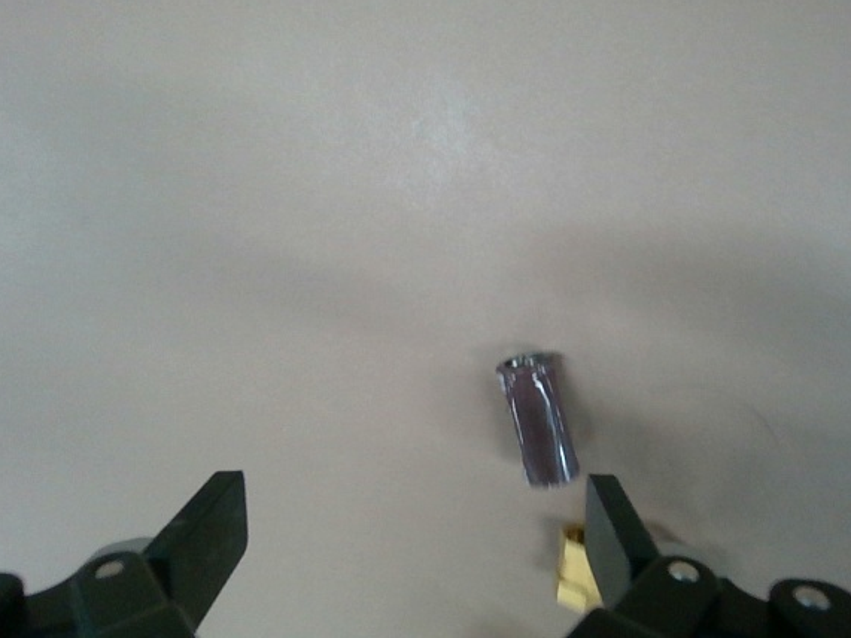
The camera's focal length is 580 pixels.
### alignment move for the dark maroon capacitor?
Shift 0.047 m right and 0.009 m up.

